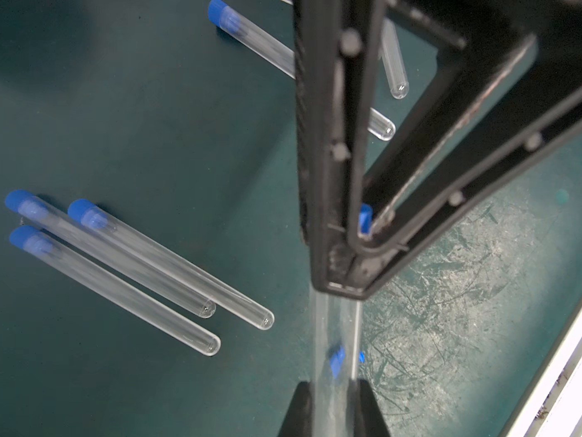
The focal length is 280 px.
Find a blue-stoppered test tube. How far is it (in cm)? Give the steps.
Location: (23, 202)
Endpoints: (8, 194), (212, 314)
Size in the image = sqrt((212 - 8)^2 + (314 - 194)^2) = 237 px
True size ≈ 16.2 cm
Distance from the camera = focal length * true size / size in the image = 280 * 16.2 / 237 = 19.1 cm
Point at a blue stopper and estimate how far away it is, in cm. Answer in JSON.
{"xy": [95, 220], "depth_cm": 19.5}
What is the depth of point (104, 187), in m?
0.201
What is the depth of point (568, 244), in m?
0.216
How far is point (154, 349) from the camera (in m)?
0.199
